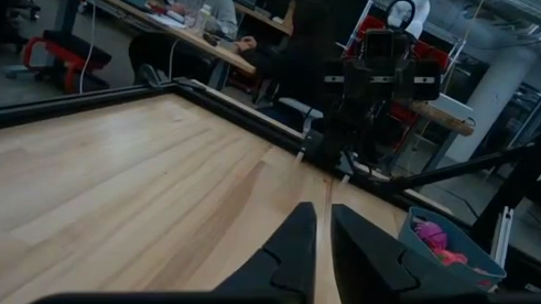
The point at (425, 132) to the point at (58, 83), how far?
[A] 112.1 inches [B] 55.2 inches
[A] 112.1 inches
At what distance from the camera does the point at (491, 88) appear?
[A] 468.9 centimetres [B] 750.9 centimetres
[A] 468.9 centimetres
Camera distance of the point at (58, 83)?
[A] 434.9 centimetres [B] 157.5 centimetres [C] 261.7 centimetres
[C] 261.7 centimetres
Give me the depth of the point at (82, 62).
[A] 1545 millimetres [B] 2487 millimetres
[B] 2487 millimetres
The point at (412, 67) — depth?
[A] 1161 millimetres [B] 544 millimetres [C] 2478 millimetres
[B] 544 millimetres
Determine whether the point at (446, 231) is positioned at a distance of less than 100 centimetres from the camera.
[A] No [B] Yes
[B] Yes
